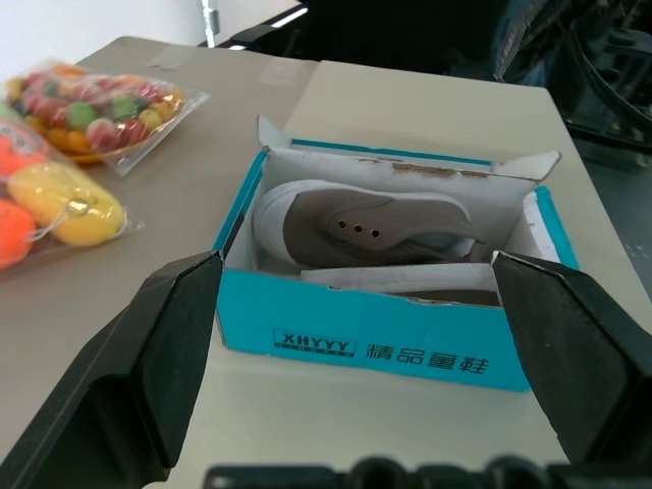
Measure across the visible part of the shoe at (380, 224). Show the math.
Real size ≈ 14.4 cm
Opposite edges: (253, 224), (470, 224)
Apparent size = 470 − 253 = 217 px
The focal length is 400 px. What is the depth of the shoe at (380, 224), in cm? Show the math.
Depth = focal length × real size ÷ apparent size = 400 × 14.4 ÷ 217 = 26.5 cm
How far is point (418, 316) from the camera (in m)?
0.21
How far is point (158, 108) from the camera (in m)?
0.42
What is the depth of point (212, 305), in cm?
9.6
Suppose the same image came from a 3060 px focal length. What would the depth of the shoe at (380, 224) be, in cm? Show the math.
Depth = focal length × real size ÷ apparent size = 3060 × 14.4 ÷ 217 = 203.1 cm
